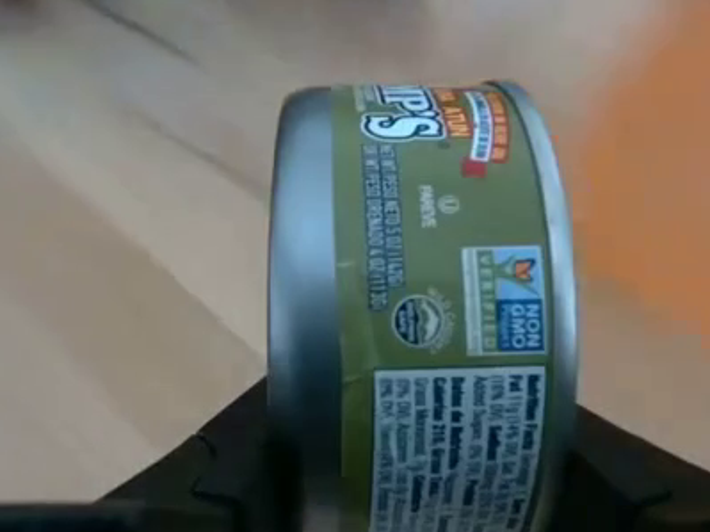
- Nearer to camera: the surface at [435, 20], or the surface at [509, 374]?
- The surface at [509, 374]
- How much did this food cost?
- I can't tell its cost from the photo.
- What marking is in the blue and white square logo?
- "Non GMO" and "Verified", with a butterfly
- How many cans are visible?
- One can
